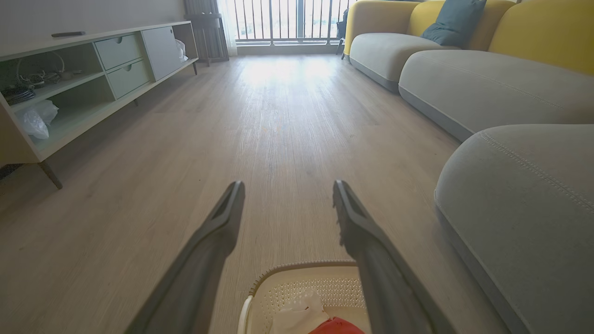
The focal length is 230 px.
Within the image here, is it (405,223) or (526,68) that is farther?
(526,68)

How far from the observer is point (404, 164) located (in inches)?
37.48

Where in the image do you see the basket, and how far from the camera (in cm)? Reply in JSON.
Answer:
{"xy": [297, 279], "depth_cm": 45.0}

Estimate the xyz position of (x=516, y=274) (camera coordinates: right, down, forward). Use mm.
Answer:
(404, 210, 391)

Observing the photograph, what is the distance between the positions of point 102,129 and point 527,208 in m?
1.77

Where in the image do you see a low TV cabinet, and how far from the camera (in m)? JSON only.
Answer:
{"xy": [69, 83], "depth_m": 0.880}

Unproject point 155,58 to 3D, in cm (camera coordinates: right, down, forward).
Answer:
(-87.3, -63.7, 140.0)

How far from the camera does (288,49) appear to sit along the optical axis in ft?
9.94

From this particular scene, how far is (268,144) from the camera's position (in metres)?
1.10

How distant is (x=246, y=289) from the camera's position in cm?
55.0

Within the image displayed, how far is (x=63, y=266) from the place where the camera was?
0.60 metres

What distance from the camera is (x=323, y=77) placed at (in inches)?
82.31

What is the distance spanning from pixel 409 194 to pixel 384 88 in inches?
48.18

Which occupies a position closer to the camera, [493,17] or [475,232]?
[475,232]

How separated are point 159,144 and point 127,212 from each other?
447 millimetres

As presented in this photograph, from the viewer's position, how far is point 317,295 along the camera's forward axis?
47.1 centimetres

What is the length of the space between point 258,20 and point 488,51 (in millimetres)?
2577

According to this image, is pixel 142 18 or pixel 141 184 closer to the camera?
pixel 141 184

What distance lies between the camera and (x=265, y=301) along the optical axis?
16.84 inches
